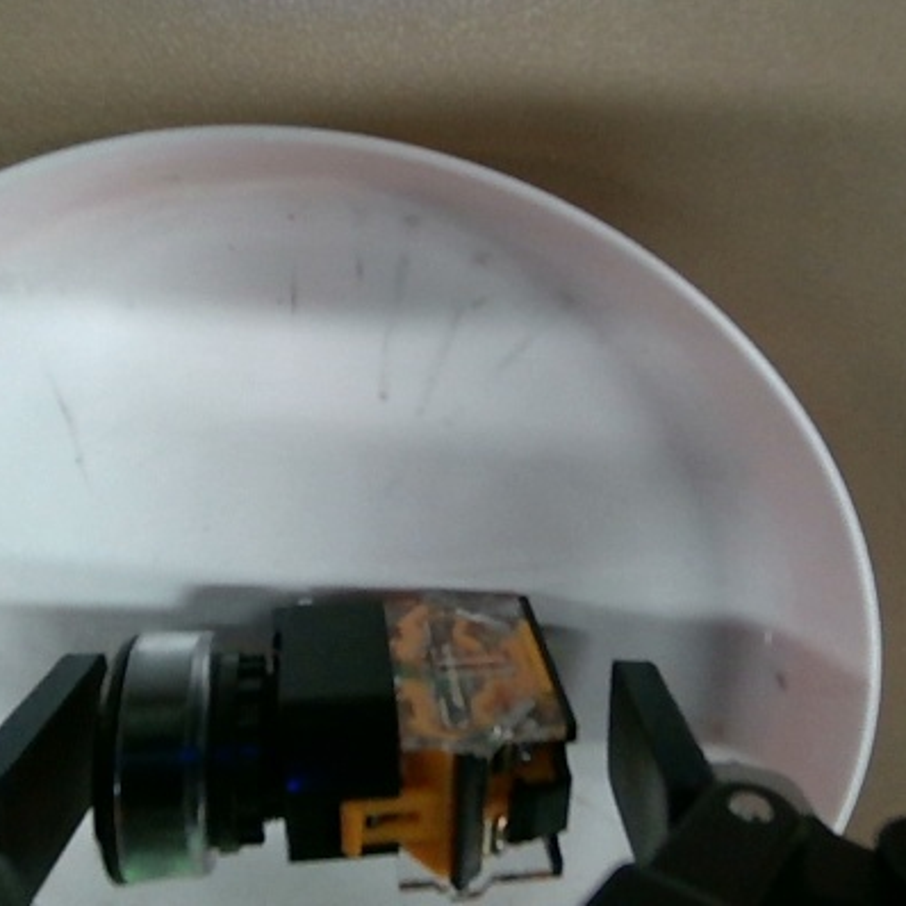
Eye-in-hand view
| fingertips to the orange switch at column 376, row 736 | 4.2 cm. |
